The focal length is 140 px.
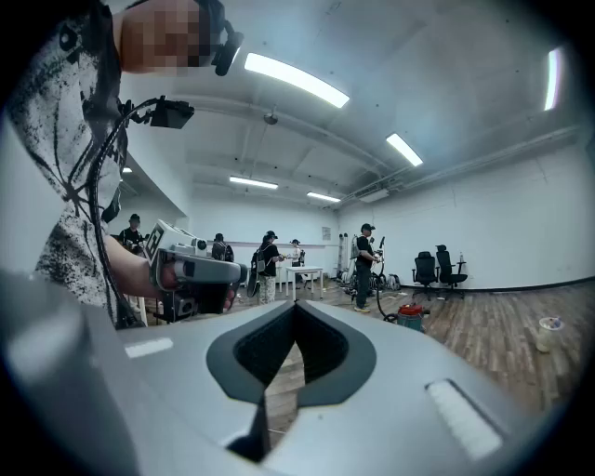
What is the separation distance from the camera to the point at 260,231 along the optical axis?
4.813 metres

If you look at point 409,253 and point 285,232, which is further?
point 285,232

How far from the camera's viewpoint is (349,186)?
4796 millimetres

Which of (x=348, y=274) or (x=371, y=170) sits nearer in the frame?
(x=371, y=170)

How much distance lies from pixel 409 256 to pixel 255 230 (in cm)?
494.4

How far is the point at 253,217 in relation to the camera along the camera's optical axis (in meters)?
4.744

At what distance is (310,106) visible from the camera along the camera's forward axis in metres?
2.062

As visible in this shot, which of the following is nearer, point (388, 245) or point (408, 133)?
point (408, 133)

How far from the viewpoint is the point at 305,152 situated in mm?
3237

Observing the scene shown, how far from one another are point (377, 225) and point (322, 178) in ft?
8.229

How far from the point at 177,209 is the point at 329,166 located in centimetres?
437.3

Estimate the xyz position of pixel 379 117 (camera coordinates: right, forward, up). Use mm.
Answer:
(1678, 2135, 2355)

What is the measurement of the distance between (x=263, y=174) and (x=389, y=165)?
3664 millimetres

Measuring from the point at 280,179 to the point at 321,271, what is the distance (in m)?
2.820

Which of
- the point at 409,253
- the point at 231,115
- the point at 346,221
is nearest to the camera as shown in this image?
the point at 231,115

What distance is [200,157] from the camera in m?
2.947

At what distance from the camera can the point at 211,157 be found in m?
3.071

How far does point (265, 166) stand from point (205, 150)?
5.317 feet

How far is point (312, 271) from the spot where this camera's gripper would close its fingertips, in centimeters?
336.4

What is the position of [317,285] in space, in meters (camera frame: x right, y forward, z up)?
(0.698, 4.636, -1.797)

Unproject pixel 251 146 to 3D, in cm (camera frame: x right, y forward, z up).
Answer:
(-106.6, 291.3, 203.7)

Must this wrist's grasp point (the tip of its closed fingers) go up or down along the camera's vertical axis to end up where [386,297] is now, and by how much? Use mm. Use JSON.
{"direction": "down", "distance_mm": 1501}

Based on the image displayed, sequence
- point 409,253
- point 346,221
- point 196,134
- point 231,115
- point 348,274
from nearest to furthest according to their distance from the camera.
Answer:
1. point 231,115
2. point 196,134
3. point 409,253
4. point 348,274
5. point 346,221

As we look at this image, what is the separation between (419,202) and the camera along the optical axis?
10.644 feet

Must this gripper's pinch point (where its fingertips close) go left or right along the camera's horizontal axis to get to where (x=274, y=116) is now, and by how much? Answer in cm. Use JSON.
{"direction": "left", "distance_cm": 30.2}

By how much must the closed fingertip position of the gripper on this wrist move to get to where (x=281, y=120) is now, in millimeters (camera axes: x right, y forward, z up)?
(-294, 2147, 2204)

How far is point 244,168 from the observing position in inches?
136.66
